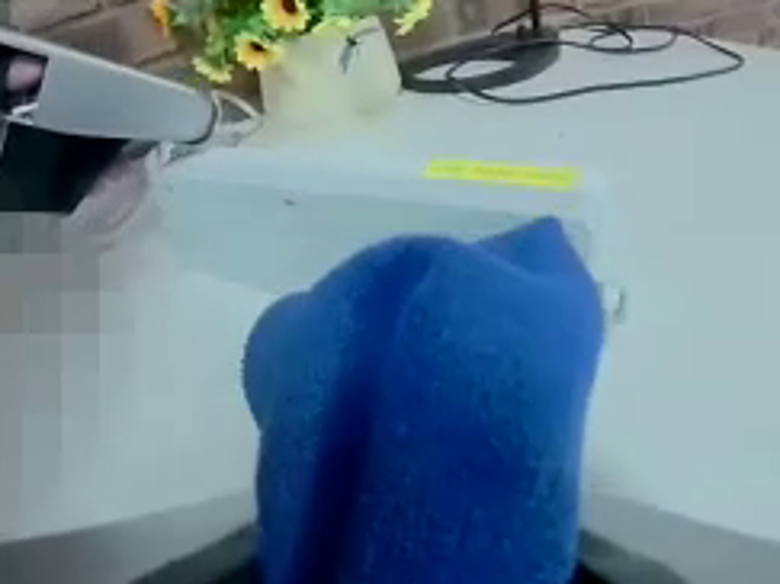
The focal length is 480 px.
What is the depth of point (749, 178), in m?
0.232
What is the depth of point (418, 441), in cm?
6.5
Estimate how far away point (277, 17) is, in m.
0.323
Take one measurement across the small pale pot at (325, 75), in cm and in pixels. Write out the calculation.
Real size: about 12.0 cm
Edges: (260, 94), (394, 61)
Size in pixels = sqrt((394 - 260)^2 + (94 - 61)^2) = 138 px
